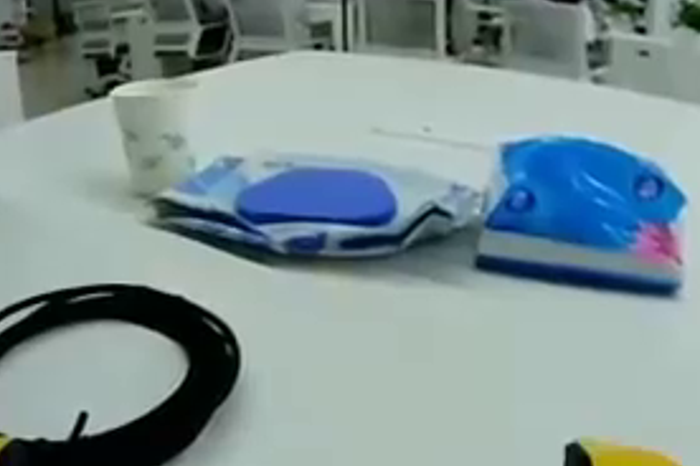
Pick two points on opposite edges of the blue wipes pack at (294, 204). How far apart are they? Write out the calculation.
Actual size ≈ 20.6 cm
Opposite edges: (158, 196), (475, 216)
Apparent size = √((475 - 158)² + (216 - 196)²) = 318 px
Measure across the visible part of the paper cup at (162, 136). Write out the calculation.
Actual size ≈ 4.9 cm
Opposite edges: (123, 136), (186, 136)
Apparent size = 186 - 123 = 63 px
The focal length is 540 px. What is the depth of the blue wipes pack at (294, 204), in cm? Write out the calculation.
Depth = focal length · actual size / apparent size = 540 · 20.6 / 318 = 35.0 cm
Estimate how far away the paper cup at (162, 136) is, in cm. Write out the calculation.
Depth = focal length · actual size / apparent size = 540 · 4.9 / 63 = 42.0 cm
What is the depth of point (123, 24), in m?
4.065
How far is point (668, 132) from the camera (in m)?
0.608
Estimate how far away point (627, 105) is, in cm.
76.2
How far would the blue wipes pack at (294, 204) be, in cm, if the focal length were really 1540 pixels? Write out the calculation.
Depth = focal length · actual size / apparent size = 1540 · 20.6 / 318 = 99.8 cm
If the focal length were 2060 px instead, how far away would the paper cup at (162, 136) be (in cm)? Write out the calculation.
Depth = focal length · actual size / apparent size = 2060 · 4.9 / 63 = 160.2 cm
